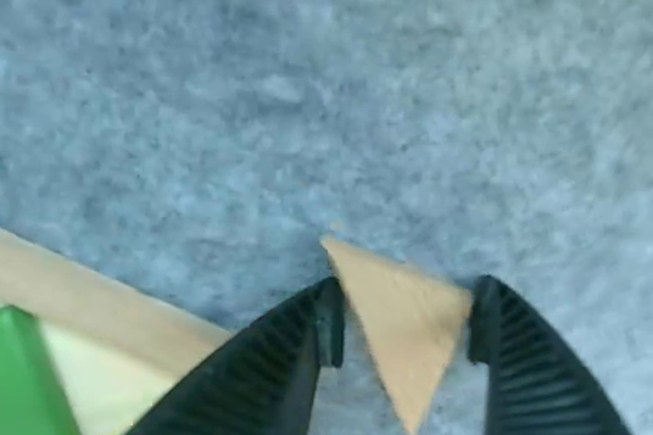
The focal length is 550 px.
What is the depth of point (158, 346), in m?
0.113
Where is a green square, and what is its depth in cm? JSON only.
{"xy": [10, 401], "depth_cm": 11.3}
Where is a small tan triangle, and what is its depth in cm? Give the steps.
Position in the image: (401, 344)
Edges: (366, 339), (471, 294)
Size in the image = sqrt((471 - 366)^2 + (339 - 294)^2) = 114 px
Physical size ≈ 2.5 cm
Distance from the camera = focal length * physical size / size in the image = 550 * 2.5 / 114 = 12.1 cm
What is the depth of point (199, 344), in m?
0.113
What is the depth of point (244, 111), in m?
0.114
